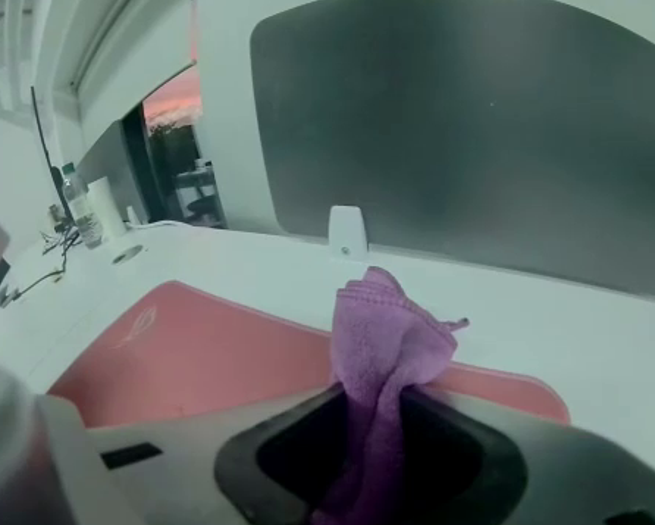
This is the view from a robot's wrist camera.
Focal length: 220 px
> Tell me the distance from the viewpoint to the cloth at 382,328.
0.094m
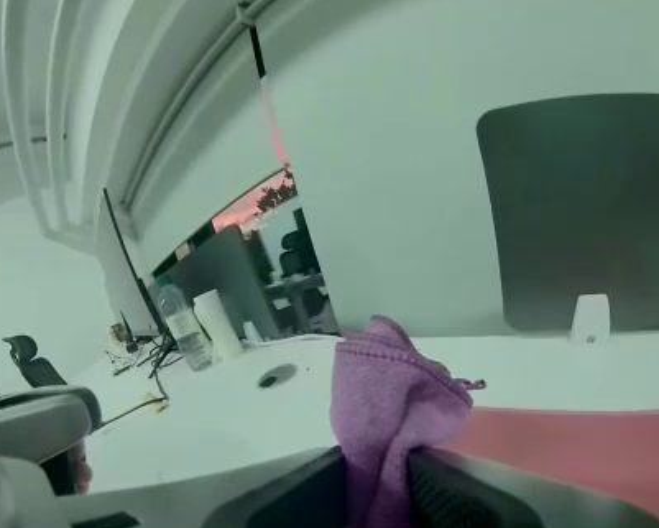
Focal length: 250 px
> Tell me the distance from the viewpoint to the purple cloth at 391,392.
0.086m
